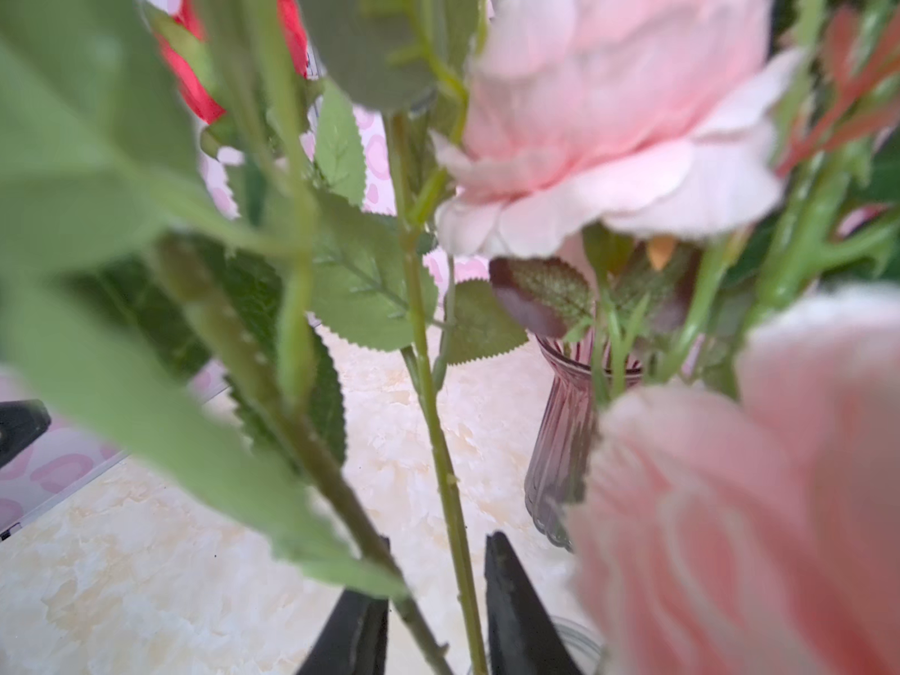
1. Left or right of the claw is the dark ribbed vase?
right
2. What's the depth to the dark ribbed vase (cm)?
29.5
